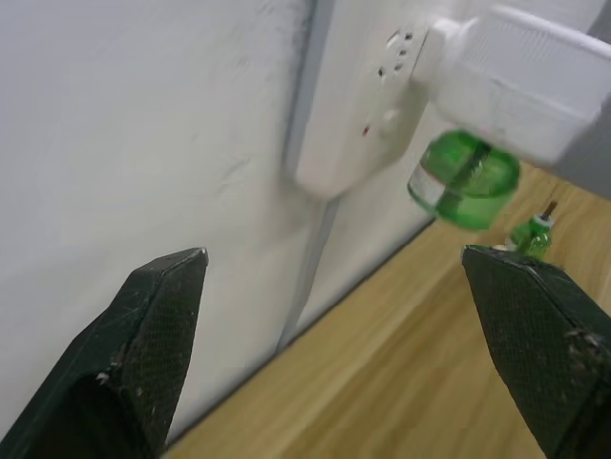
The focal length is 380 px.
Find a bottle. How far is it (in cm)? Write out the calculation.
Position in the image: (463, 181)
Opposite edges: (421, 159), (507, 202)
Apparent size = sqrt((507 - 421)**2 + (202 - 159)**2) = 96 px
Physical size ~ 4.1 cm
Distance = focal length * physical size / apparent size = 380 * 4.1 / 96 = 16.2 cm
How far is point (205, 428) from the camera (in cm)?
26.6
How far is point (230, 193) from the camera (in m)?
0.17
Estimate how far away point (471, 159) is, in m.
0.15
